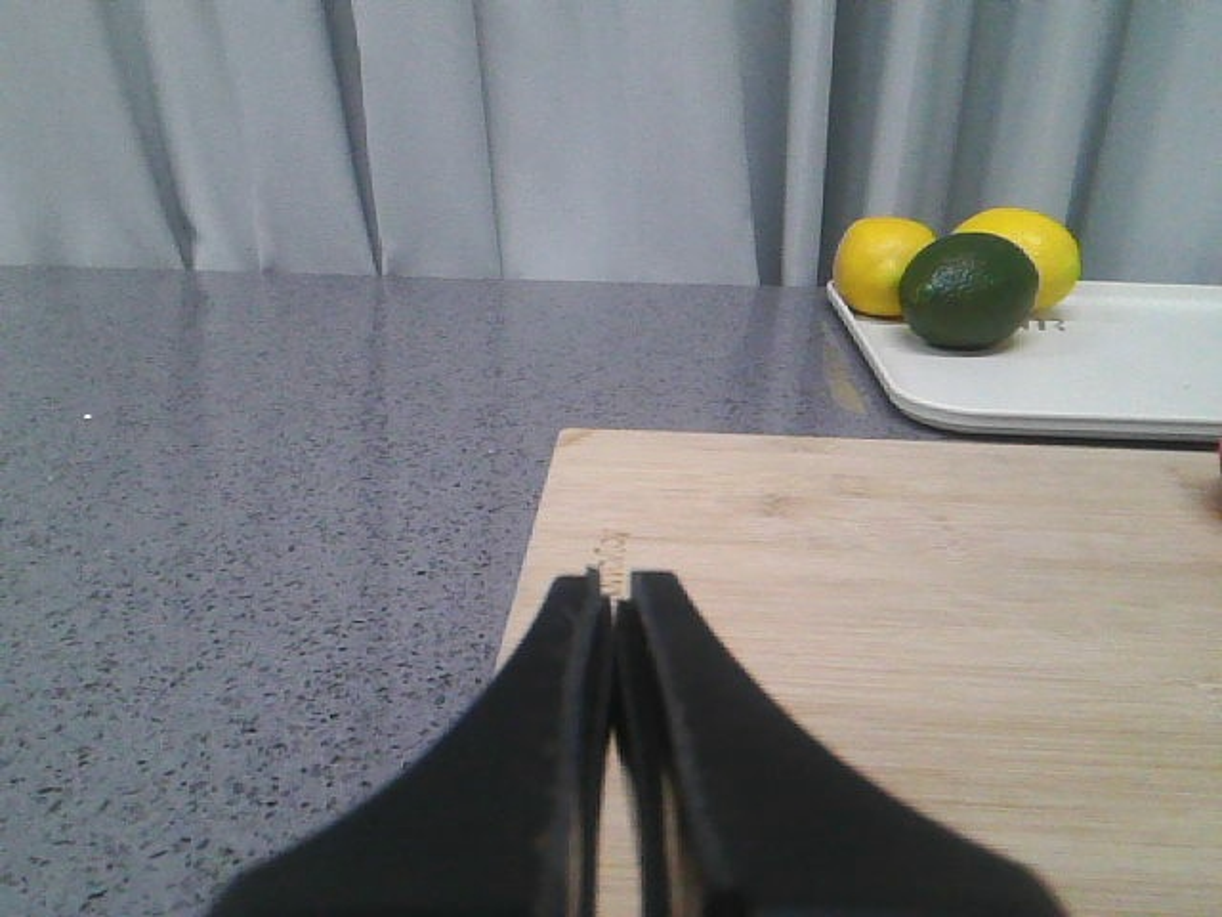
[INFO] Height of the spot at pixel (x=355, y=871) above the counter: 112 mm
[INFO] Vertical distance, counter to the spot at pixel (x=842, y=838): 112 mm
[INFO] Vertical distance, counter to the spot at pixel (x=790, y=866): 113 mm
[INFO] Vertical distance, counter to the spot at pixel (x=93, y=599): 0 mm
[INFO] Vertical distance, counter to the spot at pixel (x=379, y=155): 87 mm
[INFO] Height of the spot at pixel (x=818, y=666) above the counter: 16 mm
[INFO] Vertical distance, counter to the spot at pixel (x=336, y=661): 0 mm
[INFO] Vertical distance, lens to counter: 161 mm
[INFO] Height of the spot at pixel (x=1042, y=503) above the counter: 15 mm
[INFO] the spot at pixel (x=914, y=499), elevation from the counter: 16 mm
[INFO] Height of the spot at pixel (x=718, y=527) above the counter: 16 mm
